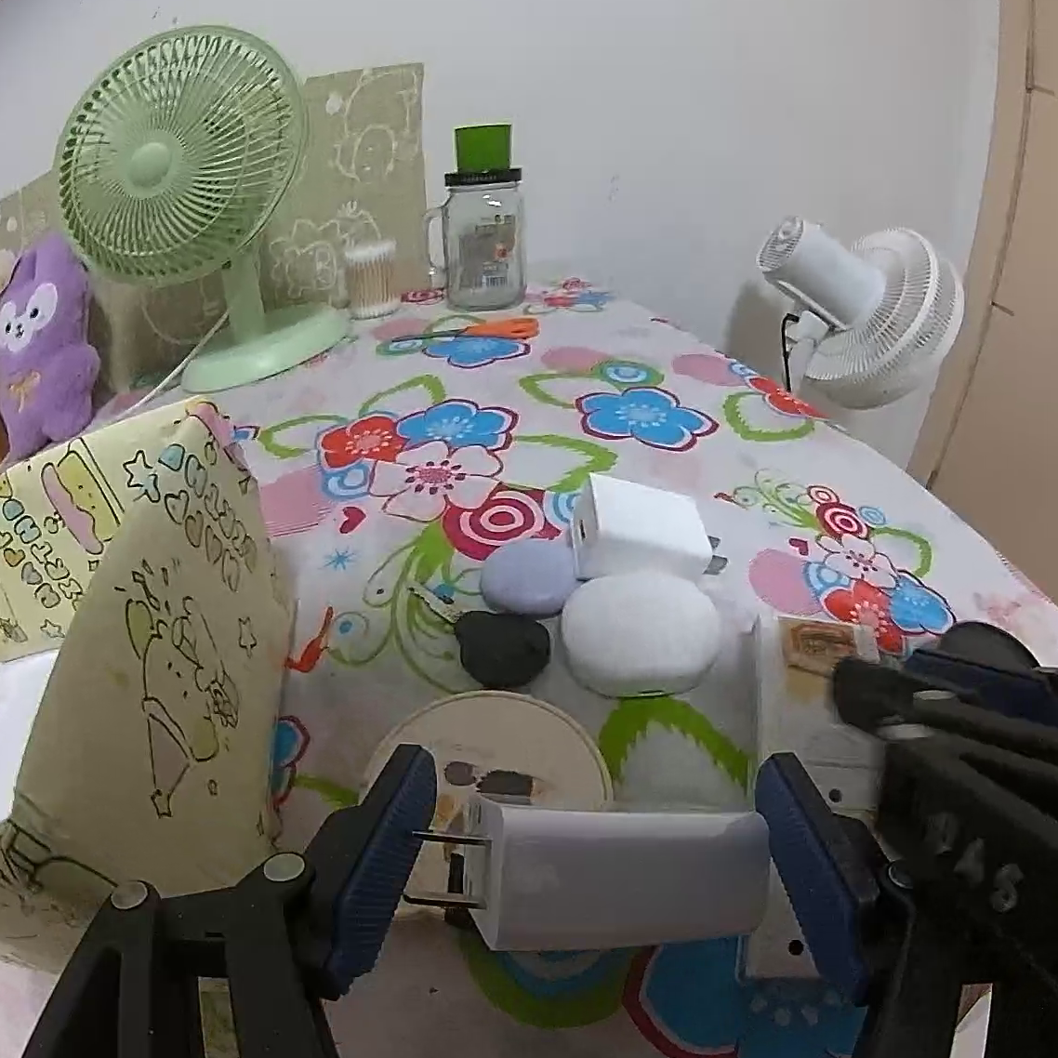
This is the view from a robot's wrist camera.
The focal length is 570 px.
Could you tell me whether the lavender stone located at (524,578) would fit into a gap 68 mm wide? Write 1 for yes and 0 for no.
1
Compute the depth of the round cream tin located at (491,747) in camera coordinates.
165 mm
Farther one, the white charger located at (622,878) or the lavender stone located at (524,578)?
The lavender stone
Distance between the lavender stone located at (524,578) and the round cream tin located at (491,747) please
70 mm
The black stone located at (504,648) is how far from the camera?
196 mm
